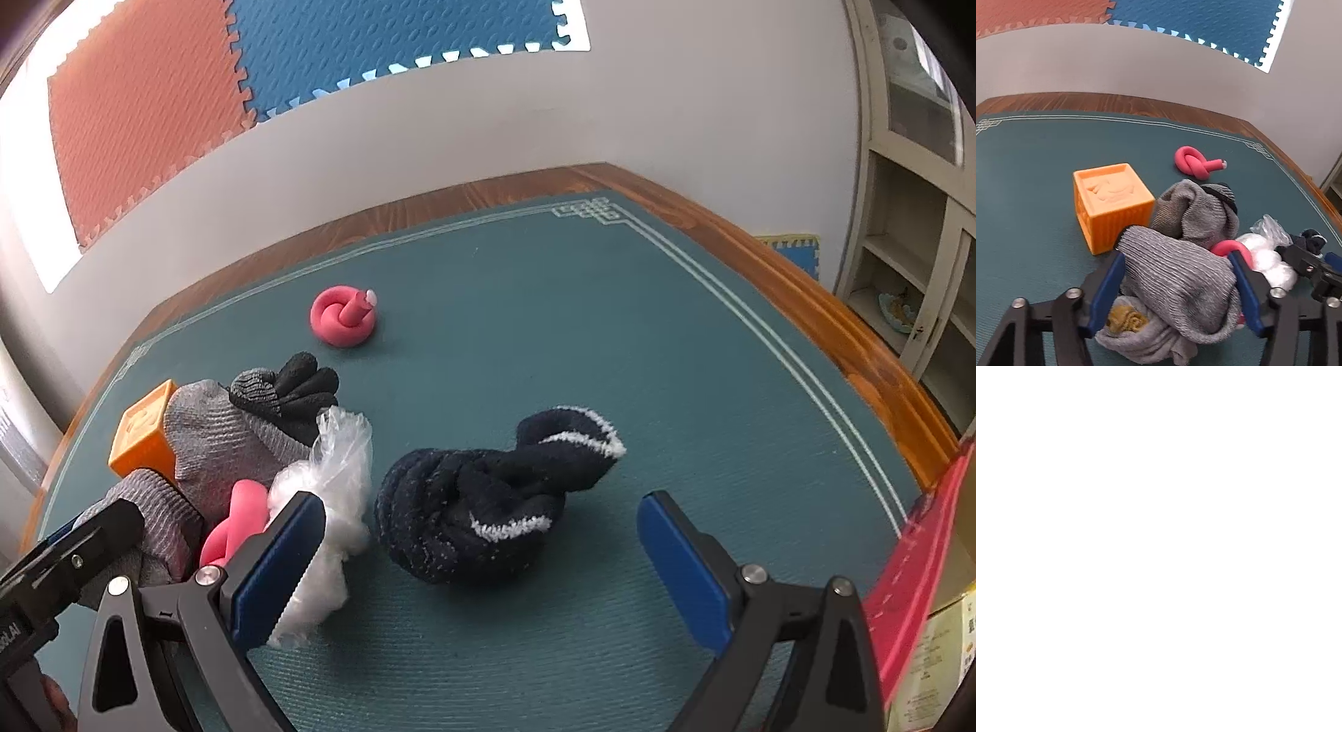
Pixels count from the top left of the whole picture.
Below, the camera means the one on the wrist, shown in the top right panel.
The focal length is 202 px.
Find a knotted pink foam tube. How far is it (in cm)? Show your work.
Location: (1197, 165)
Endpoints: (1175, 155), (1214, 171)
Apparent size = sqrt((1214 - 1175)^2 + (171 - 155)^2) = 42 px
Physical size ≈ 6.1 cm
Depth = focal length * physical size / apparent size = 202 * 6.1 / 42 = 29.3 cm
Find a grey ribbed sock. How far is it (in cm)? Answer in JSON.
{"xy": [1178, 275], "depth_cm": 9.7}
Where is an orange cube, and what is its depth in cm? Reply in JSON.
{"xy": [1111, 204], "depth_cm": 14.3}
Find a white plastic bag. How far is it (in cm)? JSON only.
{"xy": [1267, 258], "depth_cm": 16.8}
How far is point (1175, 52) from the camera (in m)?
0.495
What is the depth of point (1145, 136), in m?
0.354
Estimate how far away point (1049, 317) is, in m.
0.061
